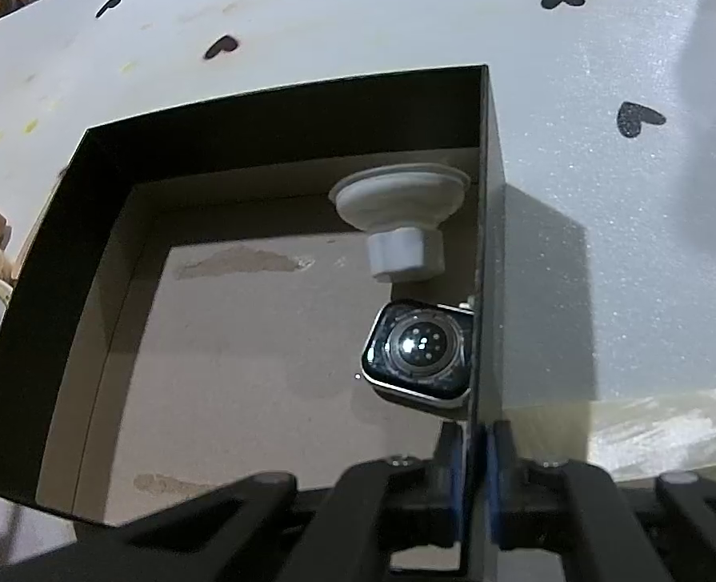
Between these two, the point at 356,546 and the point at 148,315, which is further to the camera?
the point at 148,315

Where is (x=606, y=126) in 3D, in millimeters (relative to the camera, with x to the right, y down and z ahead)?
(117, -80, 261)

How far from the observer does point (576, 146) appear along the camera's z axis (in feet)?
0.853

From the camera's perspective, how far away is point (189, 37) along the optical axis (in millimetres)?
420

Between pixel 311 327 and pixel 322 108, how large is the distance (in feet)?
0.299

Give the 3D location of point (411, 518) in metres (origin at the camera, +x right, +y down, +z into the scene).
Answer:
(0.007, 0.034, 0.085)

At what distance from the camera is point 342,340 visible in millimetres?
244

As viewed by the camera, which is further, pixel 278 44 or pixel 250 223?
pixel 278 44

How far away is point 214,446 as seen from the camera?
0.782 feet

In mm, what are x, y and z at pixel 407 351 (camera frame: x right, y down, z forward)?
(18, 23, 221)

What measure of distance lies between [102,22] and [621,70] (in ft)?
1.547

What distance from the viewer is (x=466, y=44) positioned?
1.050 ft

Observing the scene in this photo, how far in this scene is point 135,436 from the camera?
253 mm

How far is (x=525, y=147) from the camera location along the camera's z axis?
0.268 metres

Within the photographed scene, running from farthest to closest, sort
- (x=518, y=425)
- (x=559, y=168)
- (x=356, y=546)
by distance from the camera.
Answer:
(x=559, y=168), (x=518, y=425), (x=356, y=546)

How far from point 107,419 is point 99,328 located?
45 millimetres

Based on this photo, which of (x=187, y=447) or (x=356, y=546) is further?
(x=187, y=447)

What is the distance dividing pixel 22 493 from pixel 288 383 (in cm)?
13.0

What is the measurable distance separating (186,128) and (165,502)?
163 millimetres

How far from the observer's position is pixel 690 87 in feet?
0.849

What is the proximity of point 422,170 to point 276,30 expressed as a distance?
233 mm

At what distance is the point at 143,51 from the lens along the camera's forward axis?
1.419 feet

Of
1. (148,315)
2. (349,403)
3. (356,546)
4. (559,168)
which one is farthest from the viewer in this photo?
(148,315)
